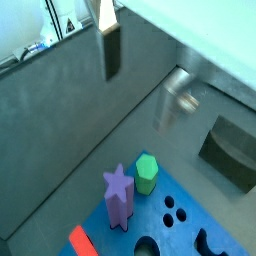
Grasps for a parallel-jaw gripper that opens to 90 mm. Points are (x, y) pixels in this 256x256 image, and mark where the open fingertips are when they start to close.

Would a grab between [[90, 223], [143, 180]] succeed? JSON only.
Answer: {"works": true}

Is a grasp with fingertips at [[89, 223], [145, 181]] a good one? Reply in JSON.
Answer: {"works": true}

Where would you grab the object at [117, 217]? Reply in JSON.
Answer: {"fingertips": [[97, 227], [136, 177]]}

